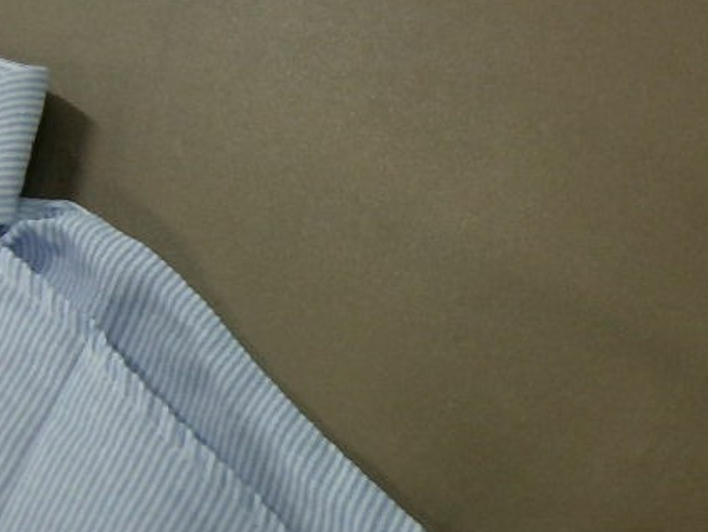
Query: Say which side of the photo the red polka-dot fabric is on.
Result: The fabric on the left side is actually blue and white with stripes, not red with polka dots.
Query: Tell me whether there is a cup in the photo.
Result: No, there is no cup in the photo.
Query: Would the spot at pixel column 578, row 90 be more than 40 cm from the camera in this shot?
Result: Nope
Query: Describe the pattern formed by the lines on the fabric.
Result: Narrow, roughly parallel stripes
